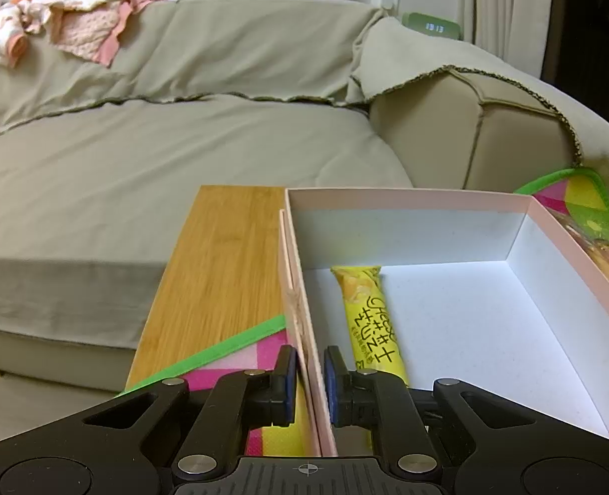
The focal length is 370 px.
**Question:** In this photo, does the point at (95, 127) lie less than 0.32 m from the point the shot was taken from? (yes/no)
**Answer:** No

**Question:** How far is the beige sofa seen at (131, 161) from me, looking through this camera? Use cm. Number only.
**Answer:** 53.4

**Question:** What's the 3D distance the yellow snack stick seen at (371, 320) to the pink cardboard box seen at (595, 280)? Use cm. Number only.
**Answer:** 14.1

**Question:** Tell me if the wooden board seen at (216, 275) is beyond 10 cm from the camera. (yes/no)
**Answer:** Yes

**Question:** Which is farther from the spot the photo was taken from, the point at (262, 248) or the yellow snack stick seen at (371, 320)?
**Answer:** point at (262, 248)

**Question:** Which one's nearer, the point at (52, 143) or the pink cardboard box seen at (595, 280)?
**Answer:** pink cardboard box seen at (595, 280)

